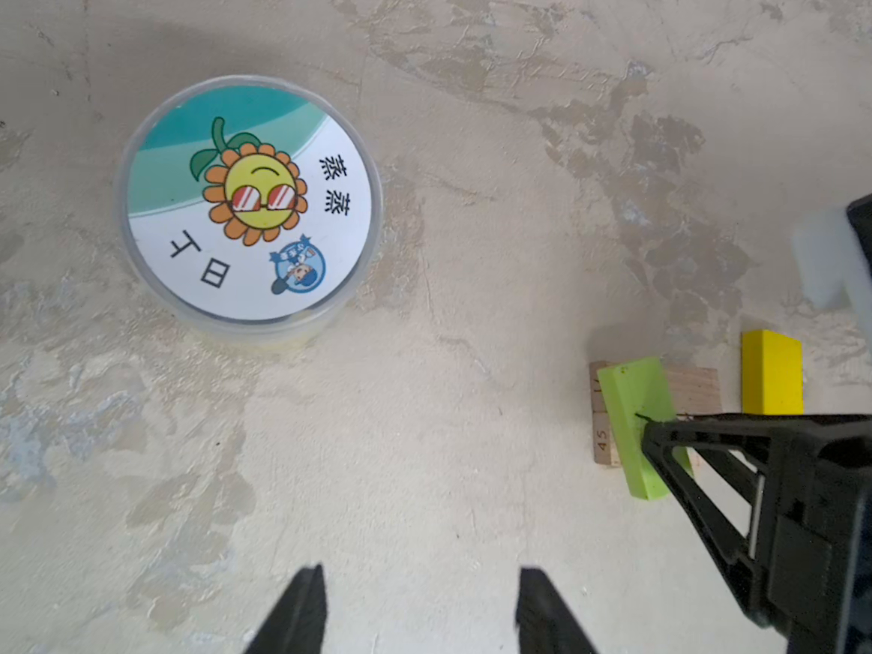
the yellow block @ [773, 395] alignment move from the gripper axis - 209 millimeters right and 109 millimeters down.
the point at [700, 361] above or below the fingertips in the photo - Above.
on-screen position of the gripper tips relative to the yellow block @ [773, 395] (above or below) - Below.
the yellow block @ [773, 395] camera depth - 295 millimeters.
